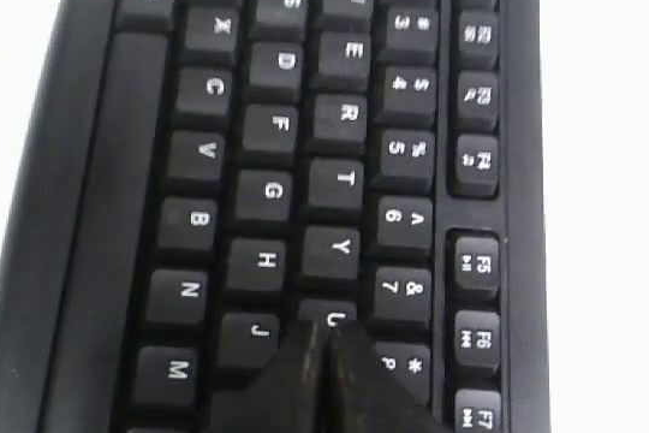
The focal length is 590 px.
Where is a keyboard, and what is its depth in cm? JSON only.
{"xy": [268, 147], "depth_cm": 15.8}
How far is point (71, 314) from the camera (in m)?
0.15
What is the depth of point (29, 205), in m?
0.16
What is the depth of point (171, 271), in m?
0.15
